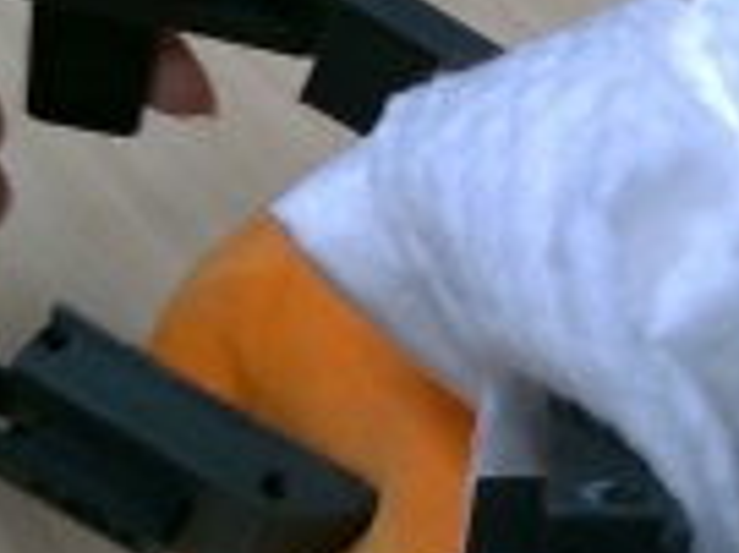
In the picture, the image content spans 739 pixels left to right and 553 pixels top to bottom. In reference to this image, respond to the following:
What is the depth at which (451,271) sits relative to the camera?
0.308ft

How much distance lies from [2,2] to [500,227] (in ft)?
1.08

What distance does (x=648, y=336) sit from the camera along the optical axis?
0.08 meters

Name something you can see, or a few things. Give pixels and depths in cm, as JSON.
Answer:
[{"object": "crumpled white wipe", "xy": [697, 183], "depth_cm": 8.5}]

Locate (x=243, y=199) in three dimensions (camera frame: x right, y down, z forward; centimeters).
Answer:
(-2.9, -1.9, 30.4)

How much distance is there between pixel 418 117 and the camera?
0.11 m

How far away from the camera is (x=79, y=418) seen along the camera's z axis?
0.410 ft

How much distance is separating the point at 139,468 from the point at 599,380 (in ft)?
0.17

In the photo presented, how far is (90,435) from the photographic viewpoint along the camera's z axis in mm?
123

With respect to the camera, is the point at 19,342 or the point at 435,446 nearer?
the point at 435,446

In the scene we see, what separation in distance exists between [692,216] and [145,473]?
61mm

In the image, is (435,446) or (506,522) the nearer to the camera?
(506,522)

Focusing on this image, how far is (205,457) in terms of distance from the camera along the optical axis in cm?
11.1

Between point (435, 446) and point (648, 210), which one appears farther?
point (435, 446)

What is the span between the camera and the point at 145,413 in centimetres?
11.7

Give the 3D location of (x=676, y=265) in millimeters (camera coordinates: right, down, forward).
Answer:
(23, -1, 85)

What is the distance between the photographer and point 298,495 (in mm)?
106

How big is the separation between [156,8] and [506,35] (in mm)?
181
